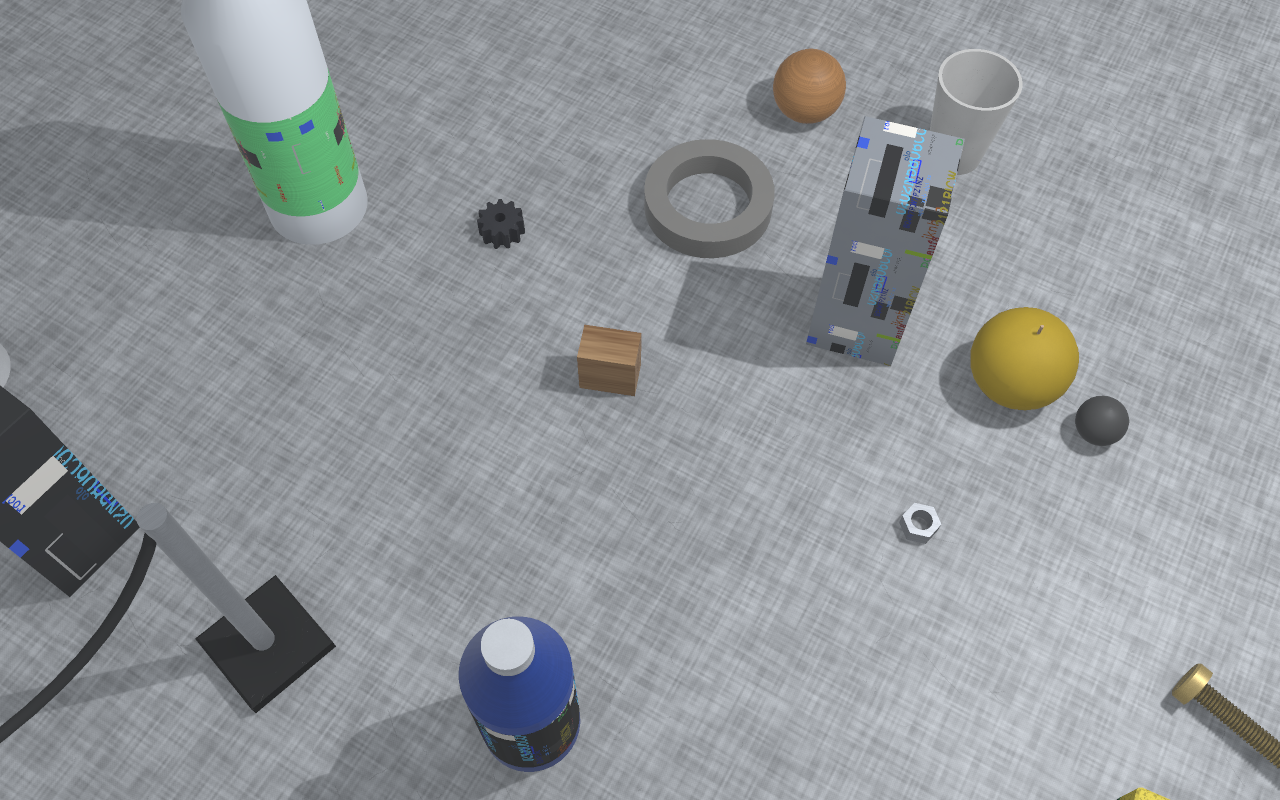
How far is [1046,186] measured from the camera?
1.06 m

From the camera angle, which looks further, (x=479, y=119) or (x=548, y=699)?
(x=479, y=119)

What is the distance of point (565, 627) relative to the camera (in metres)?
0.86

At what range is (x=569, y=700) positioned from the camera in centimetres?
72.8

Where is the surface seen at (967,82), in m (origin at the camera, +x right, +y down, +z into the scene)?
(0.292, -0.283, 1.041)

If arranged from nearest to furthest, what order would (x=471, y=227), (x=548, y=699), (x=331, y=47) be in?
1. (x=548, y=699)
2. (x=471, y=227)
3. (x=331, y=47)

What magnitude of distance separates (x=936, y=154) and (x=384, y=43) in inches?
23.25

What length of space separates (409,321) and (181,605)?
290 millimetres

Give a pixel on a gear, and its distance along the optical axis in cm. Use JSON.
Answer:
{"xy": [501, 224], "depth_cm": 101.5}

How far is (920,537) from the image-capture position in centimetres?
88.6

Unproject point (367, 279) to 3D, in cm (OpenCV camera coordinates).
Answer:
(-23.5, -10.4, 101.0)

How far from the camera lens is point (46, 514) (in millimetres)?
797

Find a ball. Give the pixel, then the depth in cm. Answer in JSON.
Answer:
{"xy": [809, 86], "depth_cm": 104.4}

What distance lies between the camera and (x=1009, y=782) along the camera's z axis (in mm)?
808

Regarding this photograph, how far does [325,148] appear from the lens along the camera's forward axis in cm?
94.2

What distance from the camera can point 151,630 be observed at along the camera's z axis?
33.75 inches

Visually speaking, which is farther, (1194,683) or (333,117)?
(333,117)

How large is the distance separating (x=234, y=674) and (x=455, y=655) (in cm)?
15.5

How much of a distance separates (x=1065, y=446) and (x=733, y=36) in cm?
51.6
